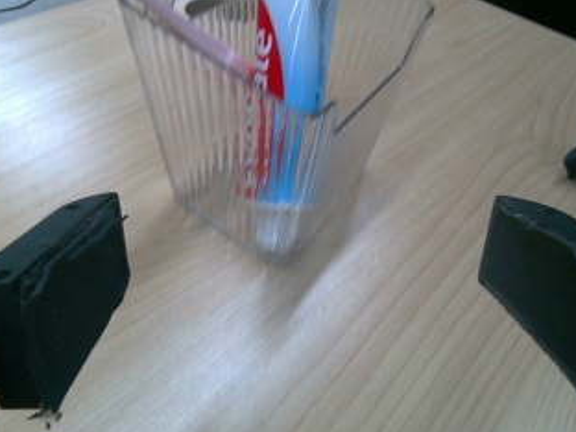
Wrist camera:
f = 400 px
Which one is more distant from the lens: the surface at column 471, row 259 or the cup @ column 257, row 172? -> The surface at column 471, row 259 is farther.
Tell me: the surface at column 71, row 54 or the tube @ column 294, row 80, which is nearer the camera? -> The tube @ column 294, row 80 is the nearer one.
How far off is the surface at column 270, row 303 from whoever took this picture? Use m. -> That's 0.201 meters.
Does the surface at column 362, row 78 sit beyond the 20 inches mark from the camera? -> No
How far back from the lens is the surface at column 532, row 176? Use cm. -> Somewhere near 27.9 centimeters.
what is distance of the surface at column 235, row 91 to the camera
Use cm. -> About 14.9 centimeters from the camera.
